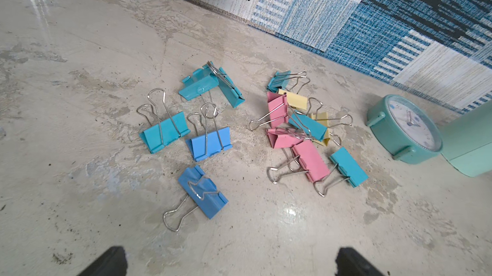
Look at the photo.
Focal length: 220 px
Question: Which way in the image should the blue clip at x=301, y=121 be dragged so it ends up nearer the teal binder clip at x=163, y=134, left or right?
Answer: left

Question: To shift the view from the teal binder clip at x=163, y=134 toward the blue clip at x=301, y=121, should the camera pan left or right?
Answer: right

